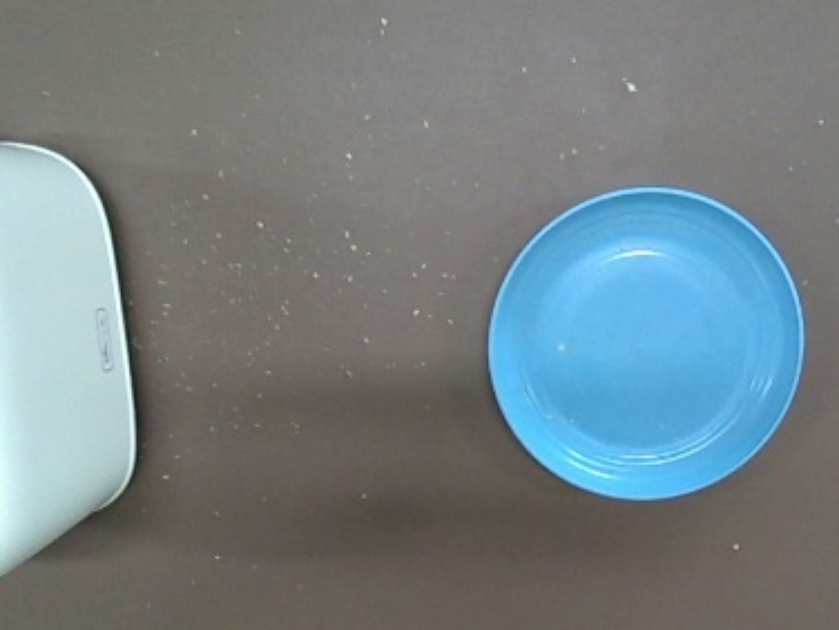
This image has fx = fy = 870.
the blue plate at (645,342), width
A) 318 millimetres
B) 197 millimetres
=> B
